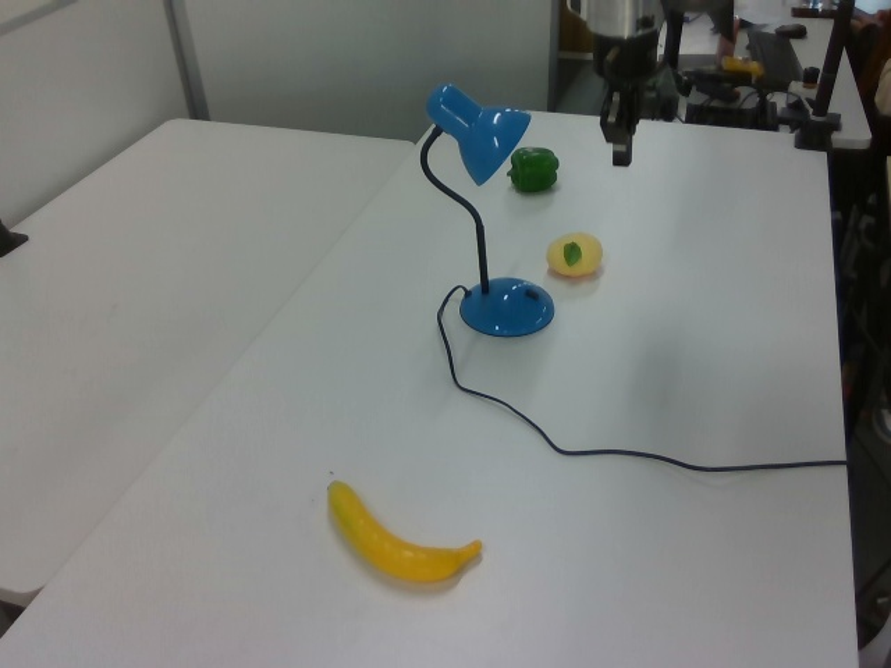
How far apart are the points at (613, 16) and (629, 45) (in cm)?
4.1
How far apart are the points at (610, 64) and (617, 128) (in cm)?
7.3
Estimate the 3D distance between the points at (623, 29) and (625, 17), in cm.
1.4
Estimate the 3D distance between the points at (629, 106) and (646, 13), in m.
0.119
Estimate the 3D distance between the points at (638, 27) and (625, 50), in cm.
3.1
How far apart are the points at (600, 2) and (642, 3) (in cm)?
4.5
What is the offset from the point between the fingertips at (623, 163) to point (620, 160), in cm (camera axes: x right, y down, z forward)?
-0.7, 0.0, -1.5
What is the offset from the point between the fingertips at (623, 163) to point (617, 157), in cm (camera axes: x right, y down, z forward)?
-1.1, -0.3, -1.8
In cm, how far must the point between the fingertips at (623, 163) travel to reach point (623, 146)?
3.5
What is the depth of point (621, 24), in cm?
94.1
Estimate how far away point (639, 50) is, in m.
0.968
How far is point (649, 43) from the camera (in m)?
0.969
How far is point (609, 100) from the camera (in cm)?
100.6
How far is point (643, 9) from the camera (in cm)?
93.1
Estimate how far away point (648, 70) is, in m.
0.988
